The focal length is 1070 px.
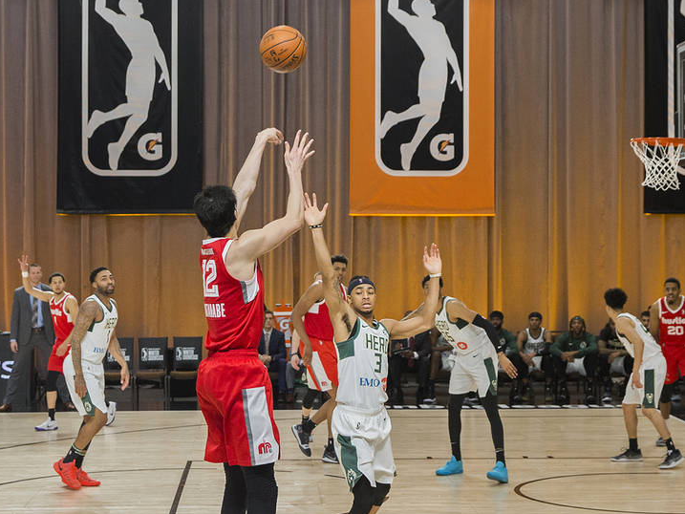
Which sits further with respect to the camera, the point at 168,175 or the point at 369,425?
the point at 168,175

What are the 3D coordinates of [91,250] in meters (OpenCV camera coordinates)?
(-4.04, -0.10, 17.16)

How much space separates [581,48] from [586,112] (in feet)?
3.46

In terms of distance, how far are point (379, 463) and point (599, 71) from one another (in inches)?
519

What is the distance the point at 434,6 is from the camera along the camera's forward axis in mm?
16842

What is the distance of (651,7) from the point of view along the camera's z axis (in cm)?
1708

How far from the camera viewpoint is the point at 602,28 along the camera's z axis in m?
17.5

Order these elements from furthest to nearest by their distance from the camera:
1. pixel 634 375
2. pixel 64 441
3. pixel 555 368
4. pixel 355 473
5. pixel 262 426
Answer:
1. pixel 555 368
2. pixel 64 441
3. pixel 634 375
4. pixel 355 473
5. pixel 262 426

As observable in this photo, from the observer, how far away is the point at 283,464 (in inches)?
379

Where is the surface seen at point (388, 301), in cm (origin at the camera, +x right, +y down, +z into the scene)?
(75, 72, 1736)

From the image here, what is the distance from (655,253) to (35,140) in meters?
10.3

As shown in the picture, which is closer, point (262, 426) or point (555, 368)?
point (262, 426)

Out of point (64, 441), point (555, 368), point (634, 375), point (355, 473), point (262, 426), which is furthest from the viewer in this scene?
point (555, 368)

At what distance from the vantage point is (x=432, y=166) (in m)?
16.8

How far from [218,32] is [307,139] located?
41.4 ft

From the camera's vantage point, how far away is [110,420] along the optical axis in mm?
12642

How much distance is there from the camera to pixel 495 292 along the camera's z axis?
1738cm

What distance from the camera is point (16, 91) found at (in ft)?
56.2

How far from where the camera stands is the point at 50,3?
17085 millimetres

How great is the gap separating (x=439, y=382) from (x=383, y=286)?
2.18 m

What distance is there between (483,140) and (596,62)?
2.44m

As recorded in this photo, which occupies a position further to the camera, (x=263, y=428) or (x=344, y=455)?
(x=344, y=455)

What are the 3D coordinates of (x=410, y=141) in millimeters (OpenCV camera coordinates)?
(1069, -1813, 16794)
